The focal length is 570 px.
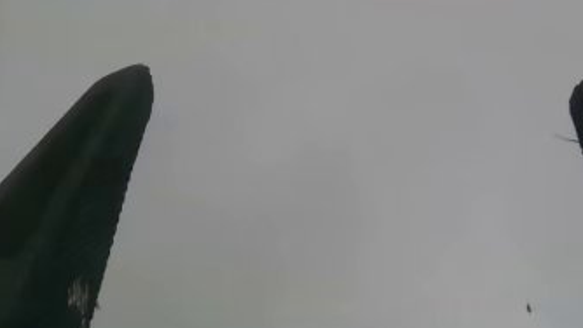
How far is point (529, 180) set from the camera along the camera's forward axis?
0.296 meters

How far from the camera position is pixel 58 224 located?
0.272 ft

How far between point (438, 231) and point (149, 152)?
0.514 ft

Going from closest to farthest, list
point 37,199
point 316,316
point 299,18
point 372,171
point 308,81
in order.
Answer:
point 37,199 < point 316,316 < point 372,171 < point 308,81 < point 299,18

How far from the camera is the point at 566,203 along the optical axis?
28.5cm

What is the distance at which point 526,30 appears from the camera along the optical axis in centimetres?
39.2

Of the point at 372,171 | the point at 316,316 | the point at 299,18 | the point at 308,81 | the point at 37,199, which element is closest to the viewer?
the point at 37,199

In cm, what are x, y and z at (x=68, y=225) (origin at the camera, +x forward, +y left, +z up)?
(8.6, 3.3, -0.9)

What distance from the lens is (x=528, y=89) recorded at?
0.348 m

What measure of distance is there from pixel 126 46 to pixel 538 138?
0.265 metres

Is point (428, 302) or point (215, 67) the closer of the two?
point (428, 302)

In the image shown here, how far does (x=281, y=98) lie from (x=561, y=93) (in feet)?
0.573

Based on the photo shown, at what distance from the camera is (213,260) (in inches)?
10.37

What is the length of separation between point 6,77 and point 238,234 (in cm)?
19.3

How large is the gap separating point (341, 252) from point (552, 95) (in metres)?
0.180

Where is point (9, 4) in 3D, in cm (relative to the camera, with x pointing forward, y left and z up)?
(41.2, 20.6, 11.7)

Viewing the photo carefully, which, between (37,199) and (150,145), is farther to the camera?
(150,145)

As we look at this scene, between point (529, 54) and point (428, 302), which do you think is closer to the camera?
point (428, 302)

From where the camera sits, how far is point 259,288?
0.831 feet

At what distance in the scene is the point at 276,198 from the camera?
288 mm

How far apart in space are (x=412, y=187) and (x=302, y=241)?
0.066 meters

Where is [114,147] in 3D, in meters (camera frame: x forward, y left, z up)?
(0.102, 0.031, 0.003)

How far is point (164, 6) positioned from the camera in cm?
41.1
